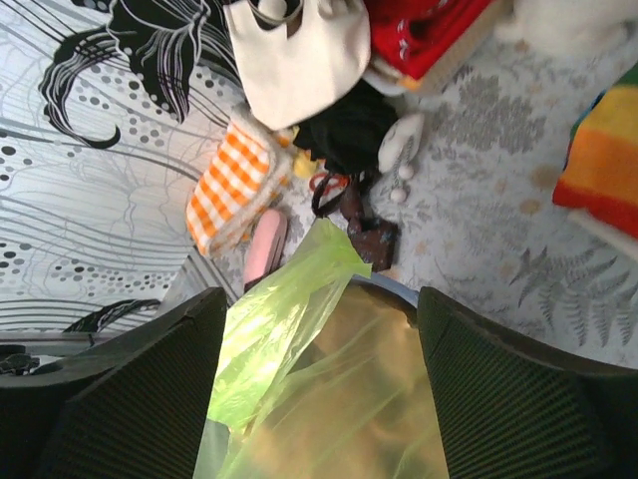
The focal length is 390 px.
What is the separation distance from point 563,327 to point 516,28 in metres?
0.360

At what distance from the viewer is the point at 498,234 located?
0.486 meters

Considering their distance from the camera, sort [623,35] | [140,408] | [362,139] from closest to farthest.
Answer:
1. [140,408]
2. [623,35]
3. [362,139]

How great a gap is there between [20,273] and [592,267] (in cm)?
88.9

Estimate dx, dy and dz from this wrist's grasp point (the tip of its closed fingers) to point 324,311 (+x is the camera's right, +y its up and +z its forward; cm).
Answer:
(0.2, -1.7, 5.4)

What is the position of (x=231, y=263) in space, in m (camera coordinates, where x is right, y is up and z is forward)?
(-0.183, -0.039, 0.802)

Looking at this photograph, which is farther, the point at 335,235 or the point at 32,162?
the point at 32,162

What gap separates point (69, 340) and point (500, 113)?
941mm

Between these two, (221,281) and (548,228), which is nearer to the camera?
(548,228)

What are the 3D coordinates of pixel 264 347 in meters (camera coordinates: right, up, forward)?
(-0.032, -0.059, 0.224)

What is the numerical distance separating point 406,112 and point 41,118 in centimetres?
55.5

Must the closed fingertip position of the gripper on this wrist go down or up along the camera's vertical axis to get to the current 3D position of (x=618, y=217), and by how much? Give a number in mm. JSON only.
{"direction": "up", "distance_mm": 45}

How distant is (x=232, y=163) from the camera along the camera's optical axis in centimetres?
72.1

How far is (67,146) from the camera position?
2.038 feet

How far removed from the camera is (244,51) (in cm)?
63.1

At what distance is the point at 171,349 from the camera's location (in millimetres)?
94

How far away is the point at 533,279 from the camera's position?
0.451 metres

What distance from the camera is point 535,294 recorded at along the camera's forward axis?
1.467ft

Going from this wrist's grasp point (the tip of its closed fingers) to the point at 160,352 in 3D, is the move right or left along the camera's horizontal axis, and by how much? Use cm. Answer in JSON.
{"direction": "left", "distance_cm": 3.7}

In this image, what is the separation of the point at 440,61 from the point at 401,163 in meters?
0.144

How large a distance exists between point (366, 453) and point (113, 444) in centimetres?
22.4

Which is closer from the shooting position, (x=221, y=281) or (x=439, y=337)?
(x=439, y=337)

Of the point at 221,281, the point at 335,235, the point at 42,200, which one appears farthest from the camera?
the point at 221,281

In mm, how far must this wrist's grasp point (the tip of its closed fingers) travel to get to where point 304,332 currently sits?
69

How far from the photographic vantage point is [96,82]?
0.593m

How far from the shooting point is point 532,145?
48.0cm

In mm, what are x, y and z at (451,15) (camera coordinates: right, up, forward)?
(147, 258, 432)
